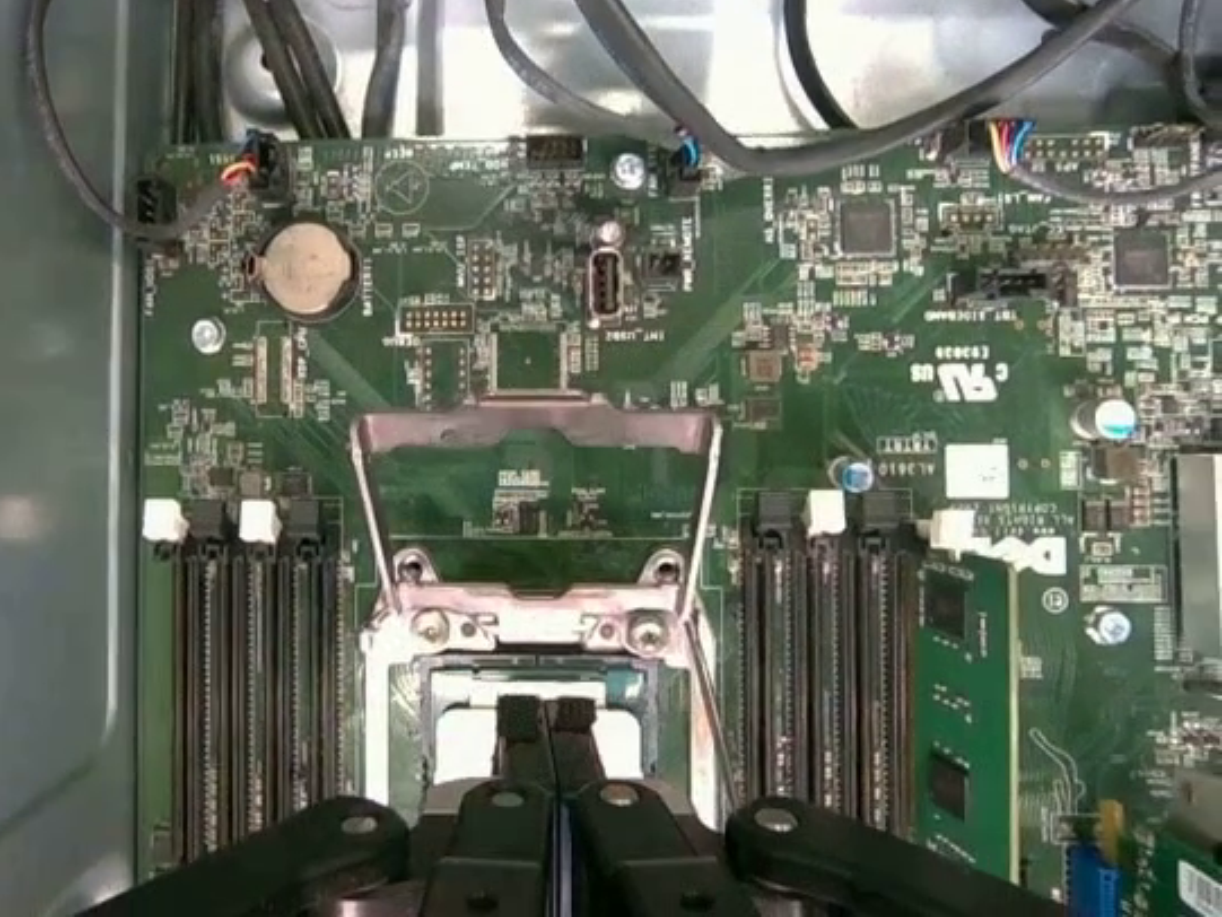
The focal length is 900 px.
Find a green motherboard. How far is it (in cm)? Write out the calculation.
Location: (947, 369)
Edges: (146, 513), (1178, 521)
Size in pixels = sqrt((1178 - 146)**2 + (521 - 513)**2) = 1032 px
Physical size ~ 21.7 cm
Distance = focal length * physical size / size in pixels = 900 * 21.7 / 1032 = 18.9 cm
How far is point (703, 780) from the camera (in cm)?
19.1
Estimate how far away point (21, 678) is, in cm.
16.2
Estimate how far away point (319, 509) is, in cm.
18.3
